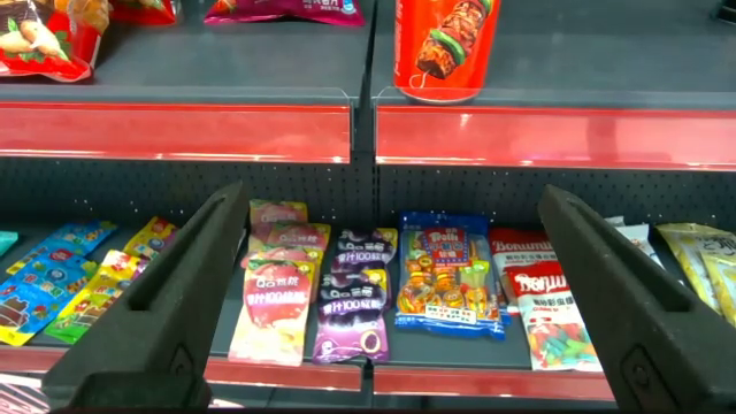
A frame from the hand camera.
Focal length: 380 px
Calculate the distance from the snack packets at 449,276 to the surface at 372,64. (Unit: millimeters) Answer: 397 millimetres
The snack packets at 449,276 vs the surface at 372,64: is the first one nearer the camera? Answer: nope
Of the surface at 84,61 and the surface at 191,332, which lies nearer to the camera? Answer: the surface at 191,332
By what amount is the surface at 537,391 deeper than the surface at 215,261, in millimeters? Answer: 442 millimetres
